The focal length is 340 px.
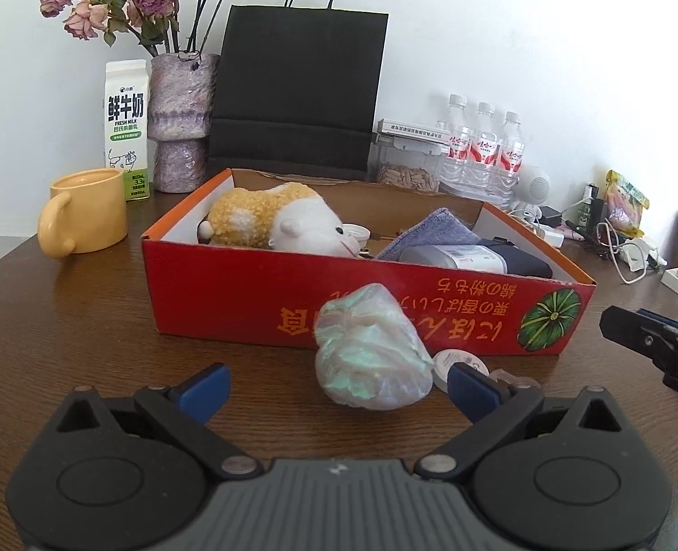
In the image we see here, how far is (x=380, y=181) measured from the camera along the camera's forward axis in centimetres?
53.3

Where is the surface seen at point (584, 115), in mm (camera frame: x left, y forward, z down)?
(-575, 578, -379)

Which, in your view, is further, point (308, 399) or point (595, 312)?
point (595, 312)

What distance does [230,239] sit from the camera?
27.3 cm

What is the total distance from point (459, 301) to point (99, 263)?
0.333 meters

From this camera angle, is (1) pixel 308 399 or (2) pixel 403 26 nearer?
(1) pixel 308 399

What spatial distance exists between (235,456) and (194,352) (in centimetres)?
16.1

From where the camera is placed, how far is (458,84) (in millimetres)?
559

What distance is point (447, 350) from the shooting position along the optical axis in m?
0.225

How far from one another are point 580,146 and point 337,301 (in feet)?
2.570

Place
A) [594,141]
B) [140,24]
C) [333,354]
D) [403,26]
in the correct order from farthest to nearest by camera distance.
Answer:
[594,141] > [403,26] > [140,24] > [333,354]

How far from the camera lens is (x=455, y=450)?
6.3 cm

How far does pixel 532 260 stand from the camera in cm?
27.1

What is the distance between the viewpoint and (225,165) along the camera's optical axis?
1.666ft

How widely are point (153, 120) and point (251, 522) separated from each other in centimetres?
58.1

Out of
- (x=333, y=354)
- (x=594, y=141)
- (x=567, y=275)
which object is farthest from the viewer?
(x=594, y=141)

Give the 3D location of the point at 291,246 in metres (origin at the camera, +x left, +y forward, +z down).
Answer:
(0.032, 0.227, -0.019)

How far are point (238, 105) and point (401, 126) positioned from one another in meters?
0.252

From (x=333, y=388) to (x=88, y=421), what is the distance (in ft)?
0.368

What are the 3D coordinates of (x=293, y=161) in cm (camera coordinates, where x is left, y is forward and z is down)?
(7.2, 51.2, -17.9)

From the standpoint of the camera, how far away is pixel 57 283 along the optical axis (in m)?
0.242

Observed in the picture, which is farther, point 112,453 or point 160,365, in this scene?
point 160,365

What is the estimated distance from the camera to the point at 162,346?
0.202 m
